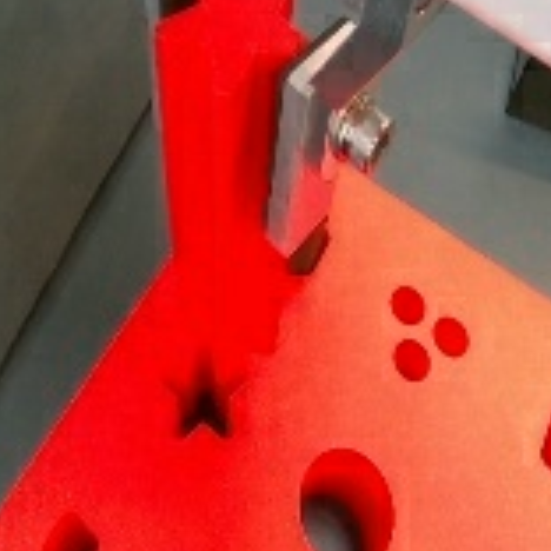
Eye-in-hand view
**Question:** How much farther into the scene does pixel (x=482, y=61) lie than the board located at (x=464, y=457)? Measure in inches. Answer in JSON.
**Answer:** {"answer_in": 6.6}

**Question:** Which object lies further away from the lens, pixel (x=340, y=492) or pixel (x=75, y=132)? Answer in JSON.
**Answer:** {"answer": "pixel (x=75, y=132)"}

**Question:** please estimate depth for pixel (x=37, y=351)
Measure in inches. Answer in JSON.
**Answer:** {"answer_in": 11.1}

**Question:** Less than 13 inches between the lens and pixel (x=496, y=457)? Answer in JSON.
**Answer:** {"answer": true}

**Question:** Depth reading at pixel (x=510, y=425)? Measure in inches. Answer in JSON.
**Answer:** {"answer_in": 9.3}

**Question:** Say the depth of pixel (x=326, y=369). Measure in inches. Answer in JSON.
**Answer:** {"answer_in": 9.4}

**Question:** How far is the board located at (x=464, y=457) located from pixel (x=326, y=369)? Measure in inches. Answer in JSON.
**Answer:** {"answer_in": 2.3}

